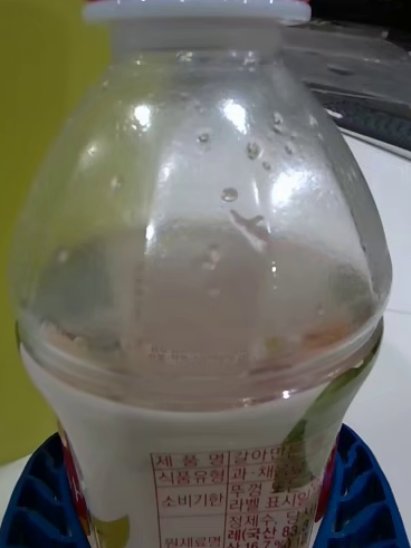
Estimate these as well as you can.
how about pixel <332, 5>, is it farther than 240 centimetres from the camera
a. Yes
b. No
a
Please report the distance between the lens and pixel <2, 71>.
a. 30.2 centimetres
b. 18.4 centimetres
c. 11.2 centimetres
c
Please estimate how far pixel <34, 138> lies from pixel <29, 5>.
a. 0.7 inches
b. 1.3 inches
b
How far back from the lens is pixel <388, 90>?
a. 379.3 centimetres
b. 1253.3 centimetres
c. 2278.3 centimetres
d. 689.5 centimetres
a
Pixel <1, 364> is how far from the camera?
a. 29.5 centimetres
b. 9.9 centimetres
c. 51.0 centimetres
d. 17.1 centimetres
d
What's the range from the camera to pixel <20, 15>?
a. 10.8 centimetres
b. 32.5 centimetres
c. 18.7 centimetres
a
